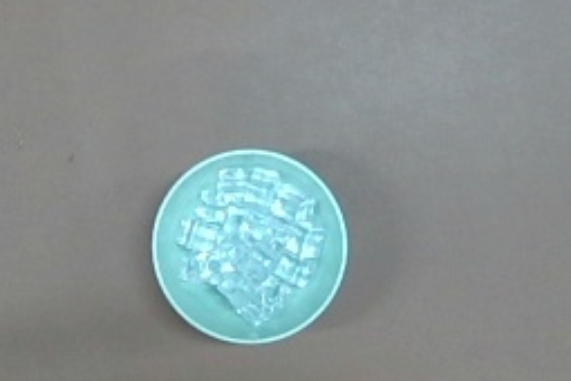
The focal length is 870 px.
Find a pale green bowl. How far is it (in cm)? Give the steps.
Position in the image: (200, 303)
Endpoints: (249, 151), (249, 344)
Span in pixels = 344 - 151 = 193 px
Real span ≈ 13.7 cm
Depth = focal length · real span / span in pixels = 870 · 13.7 / 193 = 61.8 cm
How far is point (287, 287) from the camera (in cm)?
62.3
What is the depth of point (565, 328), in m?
0.648
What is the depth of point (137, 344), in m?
0.657
